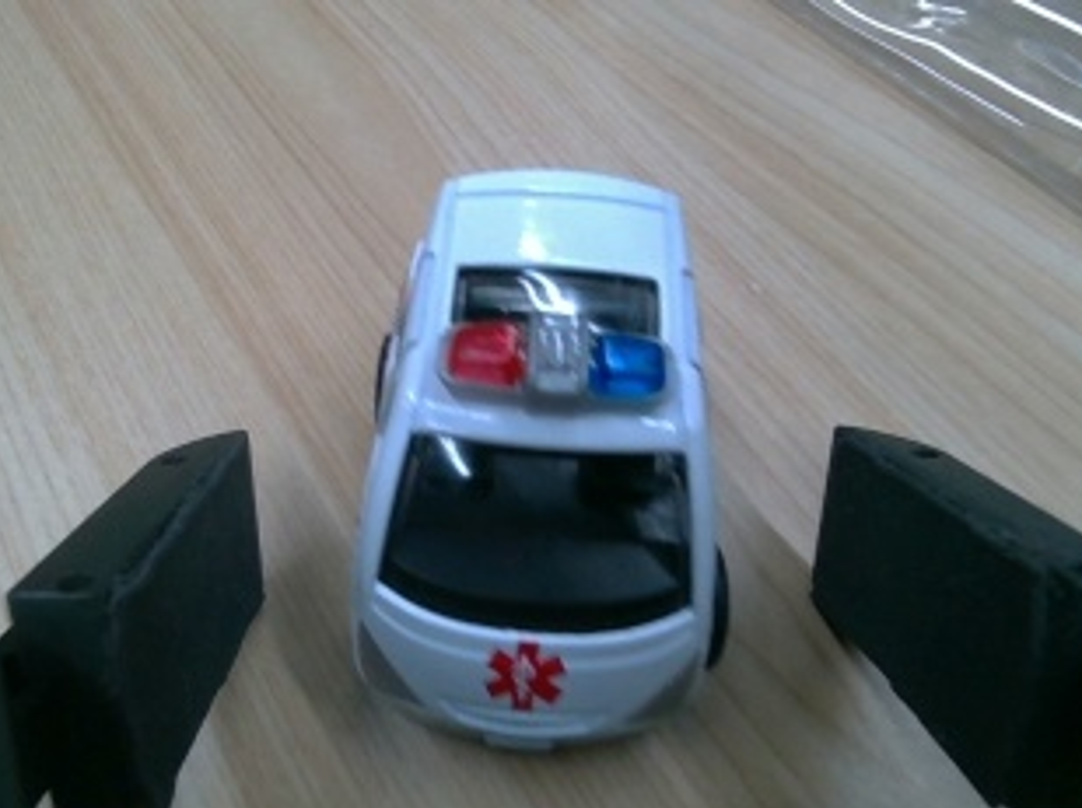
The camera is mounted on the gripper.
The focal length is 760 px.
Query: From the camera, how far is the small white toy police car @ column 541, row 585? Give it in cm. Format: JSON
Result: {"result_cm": 8.3}
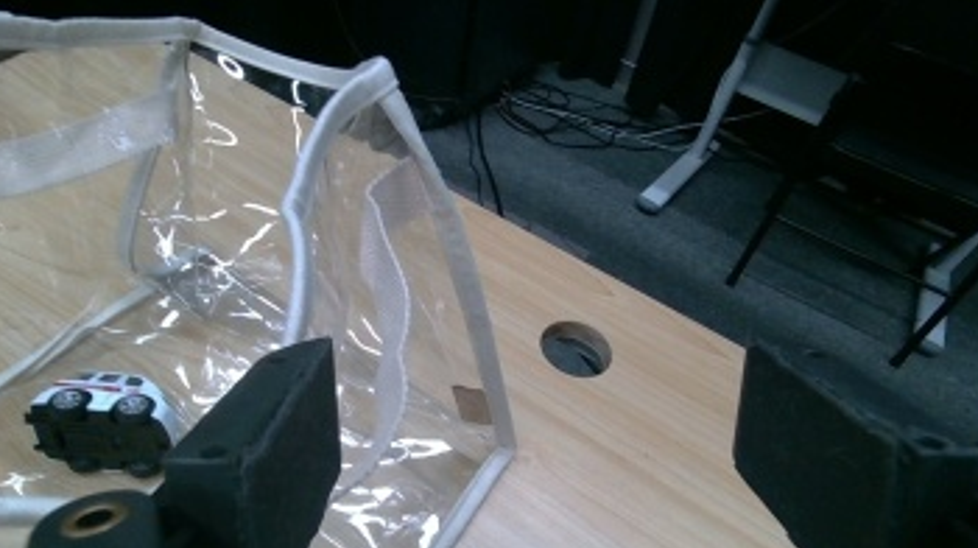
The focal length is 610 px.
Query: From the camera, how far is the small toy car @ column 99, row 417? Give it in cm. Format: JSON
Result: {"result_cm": 27.6}
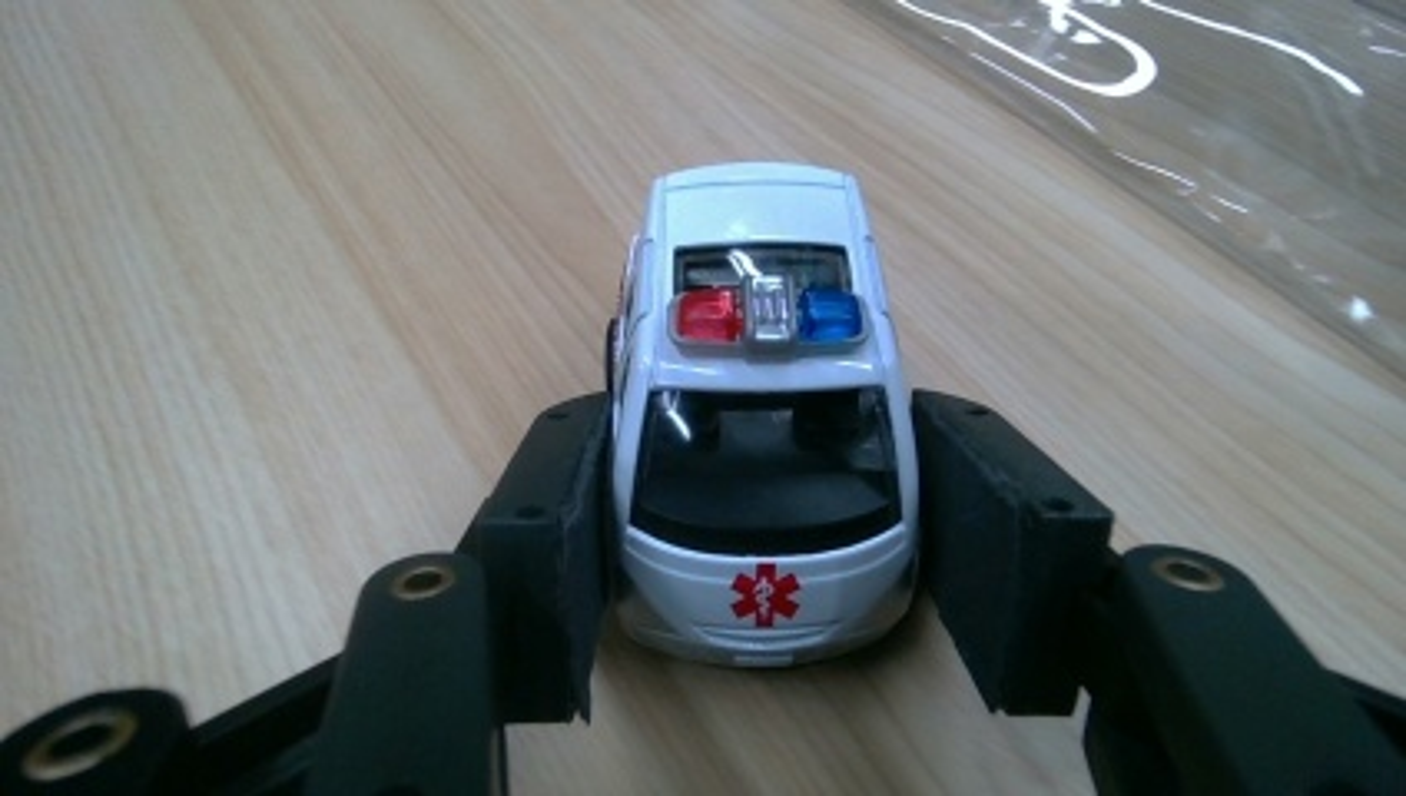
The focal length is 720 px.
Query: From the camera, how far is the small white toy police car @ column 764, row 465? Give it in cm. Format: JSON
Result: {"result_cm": 8.3}
